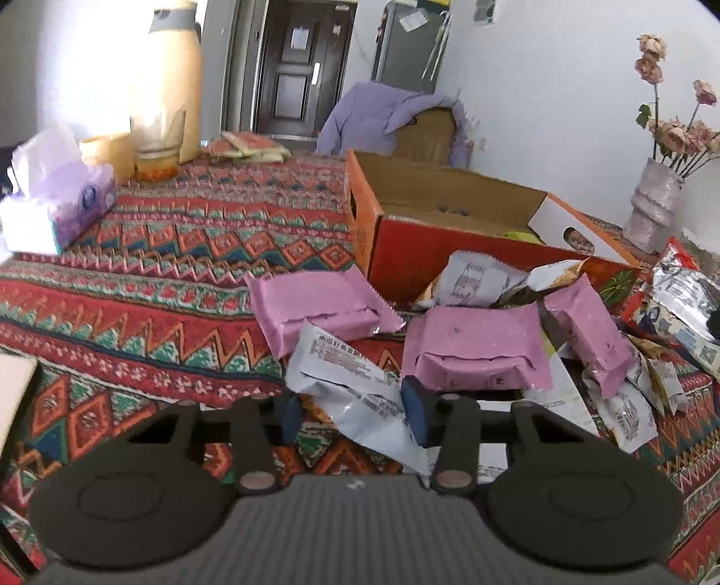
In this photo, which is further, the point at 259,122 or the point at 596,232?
the point at 259,122

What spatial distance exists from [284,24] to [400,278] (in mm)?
4850

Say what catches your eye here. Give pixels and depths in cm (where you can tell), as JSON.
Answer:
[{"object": "tissue pack", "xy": [59, 202]}, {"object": "silver-white snack packet", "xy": [346, 383], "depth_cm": 13.4}, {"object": "patterned red tablecloth", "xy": [157, 279], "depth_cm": 24.1}, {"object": "glass", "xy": [153, 148]}, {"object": "box", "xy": [450, 216], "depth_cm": 45.8}]

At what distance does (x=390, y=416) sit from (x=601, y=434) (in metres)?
0.18

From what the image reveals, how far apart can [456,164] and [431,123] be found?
189mm

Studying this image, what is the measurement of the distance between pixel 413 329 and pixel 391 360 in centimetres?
2.7

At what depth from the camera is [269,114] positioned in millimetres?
4034

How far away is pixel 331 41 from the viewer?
3512mm

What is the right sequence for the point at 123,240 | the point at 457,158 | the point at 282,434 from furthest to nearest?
the point at 457,158 > the point at 123,240 > the point at 282,434

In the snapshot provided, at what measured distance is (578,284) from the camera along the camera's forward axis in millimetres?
235

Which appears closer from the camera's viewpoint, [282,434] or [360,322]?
[282,434]

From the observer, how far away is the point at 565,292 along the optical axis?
0.22 meters

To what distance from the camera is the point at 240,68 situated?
302.3 centimetres

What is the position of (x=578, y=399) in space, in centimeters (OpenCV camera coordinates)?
(14.0, 6.2, 17.2)

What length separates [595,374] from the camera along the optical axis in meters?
0.20

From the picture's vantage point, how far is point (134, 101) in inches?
15.89

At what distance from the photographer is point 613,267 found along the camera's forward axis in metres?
0.28

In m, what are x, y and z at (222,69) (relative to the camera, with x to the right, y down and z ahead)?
(-1.284, -2.215, 2.476)
